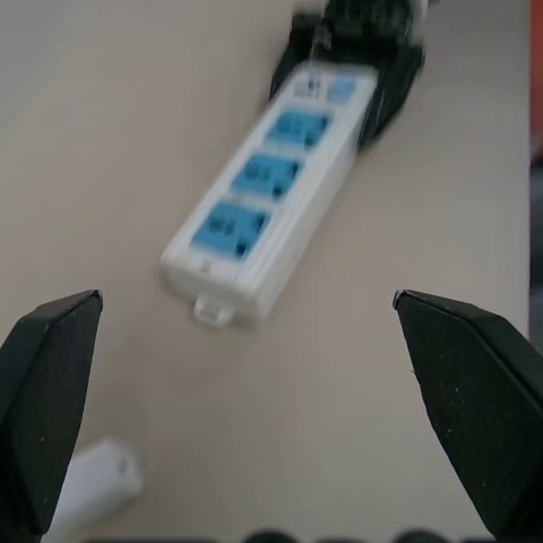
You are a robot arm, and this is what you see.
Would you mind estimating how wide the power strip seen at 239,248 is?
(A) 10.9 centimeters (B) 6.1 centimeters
(B)
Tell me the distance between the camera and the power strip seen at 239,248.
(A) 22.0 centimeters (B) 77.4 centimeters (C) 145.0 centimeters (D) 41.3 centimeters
(A)
